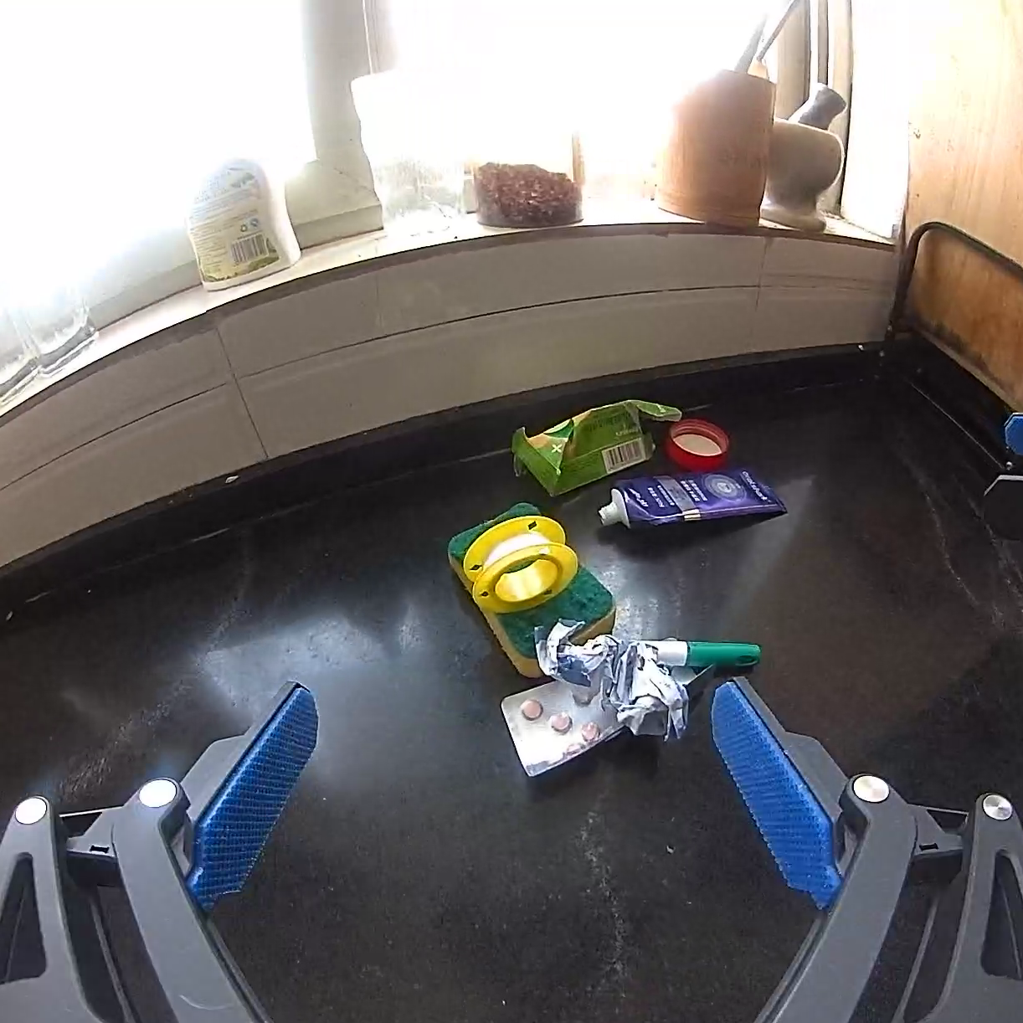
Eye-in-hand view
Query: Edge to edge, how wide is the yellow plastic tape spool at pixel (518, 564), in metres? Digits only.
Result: 0.049
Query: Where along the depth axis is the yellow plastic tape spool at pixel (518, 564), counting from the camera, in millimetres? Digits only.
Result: 256
